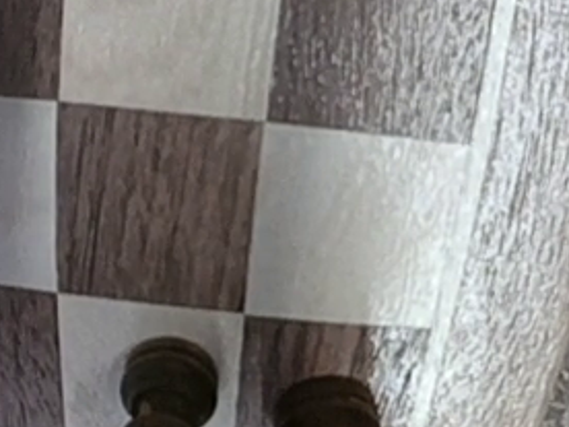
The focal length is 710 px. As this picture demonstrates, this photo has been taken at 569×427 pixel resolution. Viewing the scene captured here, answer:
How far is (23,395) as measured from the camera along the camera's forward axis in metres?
0.115

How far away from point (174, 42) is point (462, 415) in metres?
0.078

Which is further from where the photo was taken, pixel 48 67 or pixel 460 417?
pixel 460 417

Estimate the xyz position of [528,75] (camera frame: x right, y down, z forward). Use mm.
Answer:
(35, -19, 96)

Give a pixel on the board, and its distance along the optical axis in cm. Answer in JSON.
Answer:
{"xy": [192, 64], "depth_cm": 9.5}

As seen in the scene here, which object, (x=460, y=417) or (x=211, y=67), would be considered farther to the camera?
(x=460, y=417)

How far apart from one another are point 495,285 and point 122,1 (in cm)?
7.0

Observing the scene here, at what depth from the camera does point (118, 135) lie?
98 mm

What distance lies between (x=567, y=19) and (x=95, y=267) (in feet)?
0.259

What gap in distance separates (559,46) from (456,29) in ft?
0.052

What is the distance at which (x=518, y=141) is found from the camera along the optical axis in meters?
0.099

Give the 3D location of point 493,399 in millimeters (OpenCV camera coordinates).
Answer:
(36, 33, 117)

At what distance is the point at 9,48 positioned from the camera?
3.66 inches

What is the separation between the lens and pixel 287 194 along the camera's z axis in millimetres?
102

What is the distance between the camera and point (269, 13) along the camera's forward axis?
9.2cm

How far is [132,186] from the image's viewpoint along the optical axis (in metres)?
0.101

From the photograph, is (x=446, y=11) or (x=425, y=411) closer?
(x=446, y=11)

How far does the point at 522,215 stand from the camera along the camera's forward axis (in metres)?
0.104
